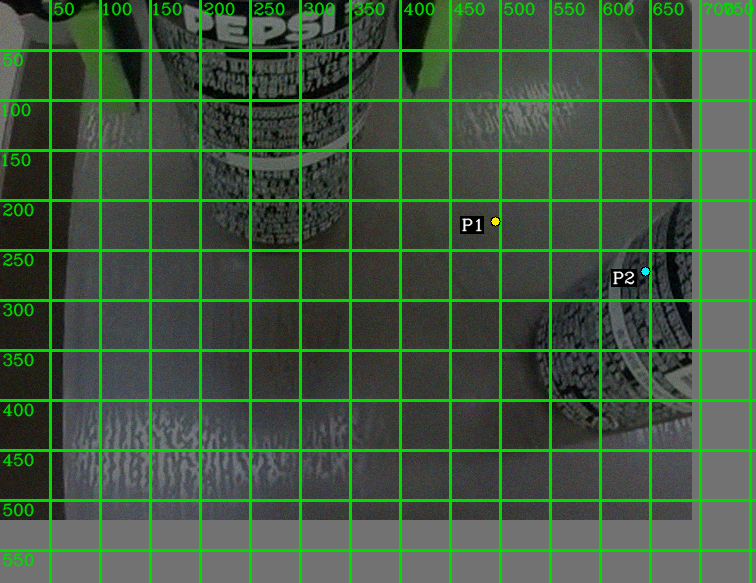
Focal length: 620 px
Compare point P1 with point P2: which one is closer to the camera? point P2
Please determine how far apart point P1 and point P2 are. around 91 millimeters
